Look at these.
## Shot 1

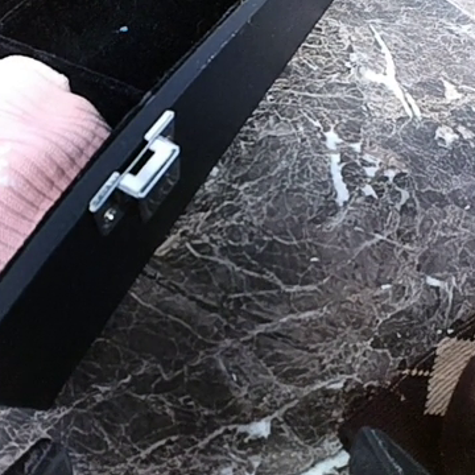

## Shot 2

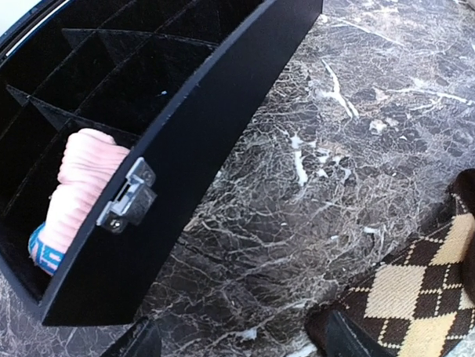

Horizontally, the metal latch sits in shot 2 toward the left.
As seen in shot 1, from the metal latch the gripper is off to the right.
